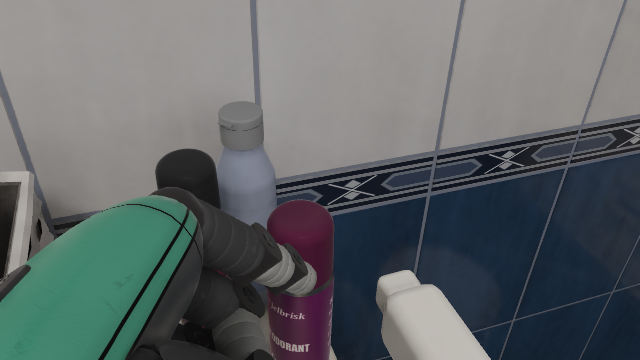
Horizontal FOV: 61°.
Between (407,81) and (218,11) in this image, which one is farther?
(407,81)

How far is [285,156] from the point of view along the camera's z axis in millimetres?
544

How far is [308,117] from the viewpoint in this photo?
1.727ft

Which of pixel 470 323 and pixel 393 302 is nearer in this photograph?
pixel 393 302

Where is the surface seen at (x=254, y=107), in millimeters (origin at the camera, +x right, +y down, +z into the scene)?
(-50, -55, 416)

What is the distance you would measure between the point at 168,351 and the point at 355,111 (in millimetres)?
459

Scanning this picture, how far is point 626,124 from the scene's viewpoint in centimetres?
69.0

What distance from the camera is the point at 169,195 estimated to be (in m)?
0.140

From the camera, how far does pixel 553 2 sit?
0.545 metres

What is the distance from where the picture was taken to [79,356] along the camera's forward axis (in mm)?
83

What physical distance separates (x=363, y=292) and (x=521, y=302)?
0.299 m

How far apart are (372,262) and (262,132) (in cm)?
31.6

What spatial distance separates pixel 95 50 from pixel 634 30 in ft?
1.825

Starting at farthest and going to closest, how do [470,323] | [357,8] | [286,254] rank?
[470,323] → [357,8] → [286,254]

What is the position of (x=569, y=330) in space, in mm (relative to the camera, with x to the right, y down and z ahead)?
(438, 264, 957)

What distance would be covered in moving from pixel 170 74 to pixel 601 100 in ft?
1.639

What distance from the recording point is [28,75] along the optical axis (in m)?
0.420

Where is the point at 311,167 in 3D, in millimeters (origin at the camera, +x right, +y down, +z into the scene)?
(-9, -13, 562)

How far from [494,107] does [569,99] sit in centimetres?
10.3

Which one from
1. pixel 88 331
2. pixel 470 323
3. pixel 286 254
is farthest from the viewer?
pixel 470 323

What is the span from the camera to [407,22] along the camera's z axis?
0.503 metres

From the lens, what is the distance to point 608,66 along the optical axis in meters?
0.621

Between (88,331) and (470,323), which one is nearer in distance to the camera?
(88,331)
